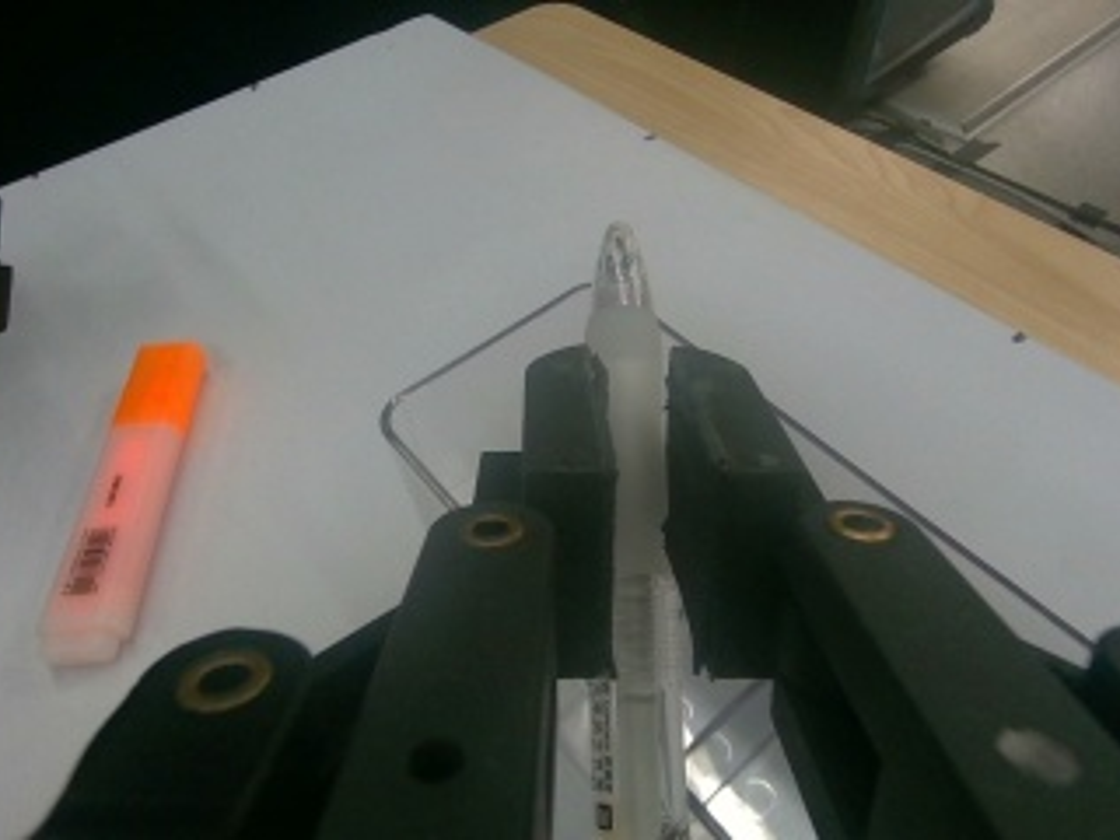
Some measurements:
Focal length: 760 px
> Planning a pinch grasp on the orange highlighter seen at (110, 547): how wide is it? Tell me briefly.
The orange highlighter seen at (110, 547): about 2.4cm.
> So how far away from us is the orange highlighter seen at (110, 547) in this picture? Answer in a sentence.
I'd estimate 23.6cm.
